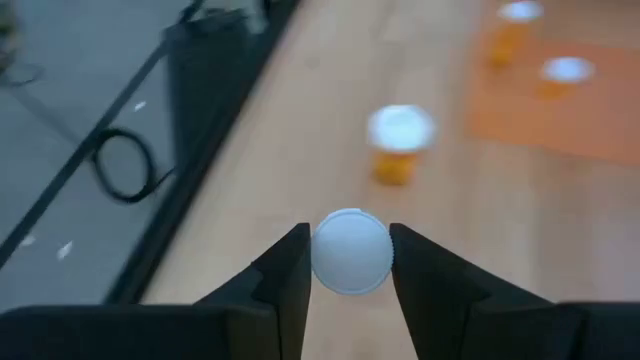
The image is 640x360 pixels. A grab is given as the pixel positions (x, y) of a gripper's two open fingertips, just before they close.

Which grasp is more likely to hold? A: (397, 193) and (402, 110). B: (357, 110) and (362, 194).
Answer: A

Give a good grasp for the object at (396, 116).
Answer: [[358, 141], [434, 156]]

